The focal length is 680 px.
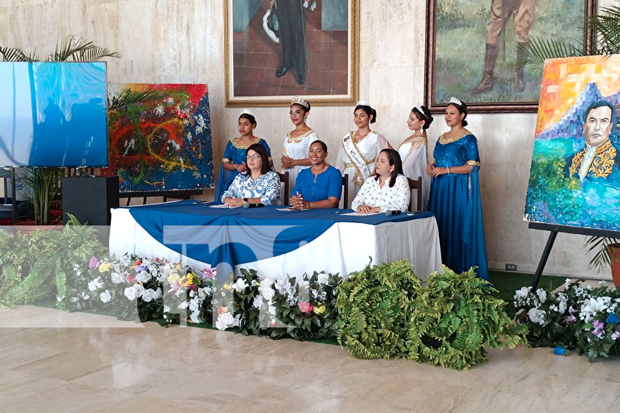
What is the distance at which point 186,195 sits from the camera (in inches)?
325

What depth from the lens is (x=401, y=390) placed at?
11.9 feet

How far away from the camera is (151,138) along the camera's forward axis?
764 cm

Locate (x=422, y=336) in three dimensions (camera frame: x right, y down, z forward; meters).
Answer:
(0.69, 0.80, 4.17)

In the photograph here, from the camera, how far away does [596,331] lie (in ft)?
13.5

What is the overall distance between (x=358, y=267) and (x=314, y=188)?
143 centimetres

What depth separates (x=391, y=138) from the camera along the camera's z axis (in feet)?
25.5

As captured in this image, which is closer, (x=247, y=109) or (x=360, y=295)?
(x=360, y=295)

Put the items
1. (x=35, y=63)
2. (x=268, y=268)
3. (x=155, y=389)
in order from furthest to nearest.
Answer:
(x=35, y=63) → (x=268, y=268) → (x=155, y=389)

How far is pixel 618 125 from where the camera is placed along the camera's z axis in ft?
14.9

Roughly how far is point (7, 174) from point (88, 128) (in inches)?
38.8

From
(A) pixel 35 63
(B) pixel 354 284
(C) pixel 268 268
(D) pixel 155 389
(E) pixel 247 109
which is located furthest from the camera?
(E) pixel 247 109

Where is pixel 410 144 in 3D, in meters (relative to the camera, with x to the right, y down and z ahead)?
(0.97, -0.60, 6.57)

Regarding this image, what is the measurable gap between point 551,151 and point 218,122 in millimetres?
4904

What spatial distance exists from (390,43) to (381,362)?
4495 millimetres

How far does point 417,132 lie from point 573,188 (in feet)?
7.01

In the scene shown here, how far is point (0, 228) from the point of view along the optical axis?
20.1 feet

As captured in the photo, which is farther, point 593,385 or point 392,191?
point 392,191

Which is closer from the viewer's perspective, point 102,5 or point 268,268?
point 268,268

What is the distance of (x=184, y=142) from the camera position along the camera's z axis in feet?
25.7

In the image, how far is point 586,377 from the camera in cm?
386

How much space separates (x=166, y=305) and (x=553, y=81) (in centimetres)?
330

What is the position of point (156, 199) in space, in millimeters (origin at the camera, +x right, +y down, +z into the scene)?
(-2123, -95, 9414)
